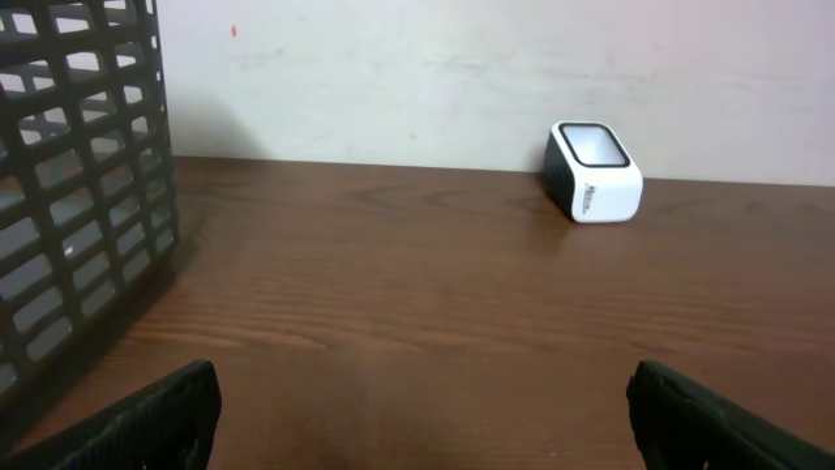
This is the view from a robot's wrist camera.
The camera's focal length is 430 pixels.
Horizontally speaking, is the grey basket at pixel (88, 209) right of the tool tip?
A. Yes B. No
B.

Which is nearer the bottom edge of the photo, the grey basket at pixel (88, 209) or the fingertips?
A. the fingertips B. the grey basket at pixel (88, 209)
A.

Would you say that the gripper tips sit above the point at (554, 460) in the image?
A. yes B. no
A.

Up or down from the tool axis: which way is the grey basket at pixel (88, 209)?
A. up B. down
B.

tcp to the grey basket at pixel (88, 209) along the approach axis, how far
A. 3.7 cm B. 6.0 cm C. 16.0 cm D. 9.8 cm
C.

